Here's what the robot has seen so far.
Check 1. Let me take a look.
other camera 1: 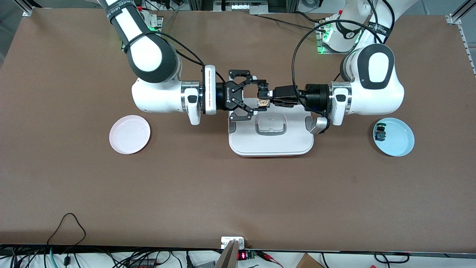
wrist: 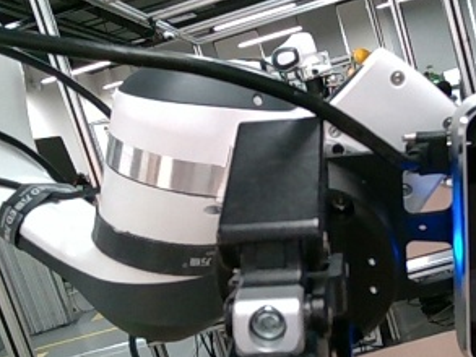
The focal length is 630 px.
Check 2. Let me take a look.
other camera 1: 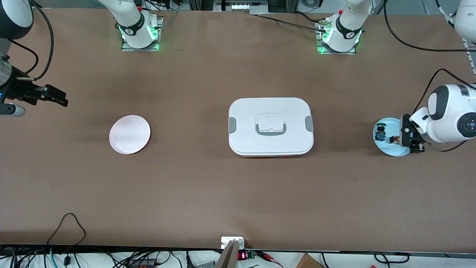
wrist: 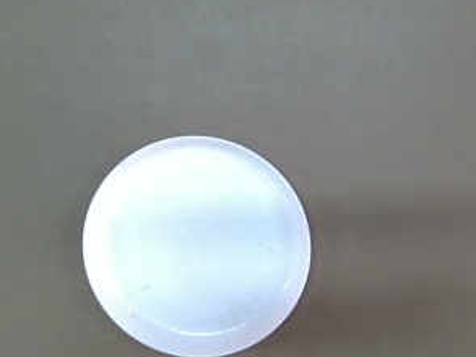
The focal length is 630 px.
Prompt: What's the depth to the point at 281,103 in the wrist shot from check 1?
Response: 0.25 m.

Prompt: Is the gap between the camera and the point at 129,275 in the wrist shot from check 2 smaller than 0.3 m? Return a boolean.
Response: False

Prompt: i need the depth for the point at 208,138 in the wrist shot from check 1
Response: 0.25 m.

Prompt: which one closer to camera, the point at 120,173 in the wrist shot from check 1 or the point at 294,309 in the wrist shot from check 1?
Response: The point at 294,309 in the wrist shot from check 1.

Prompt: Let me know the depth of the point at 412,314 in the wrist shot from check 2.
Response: 0.52 m.

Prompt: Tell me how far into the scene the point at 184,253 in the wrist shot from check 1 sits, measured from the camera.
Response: 0.28 m.

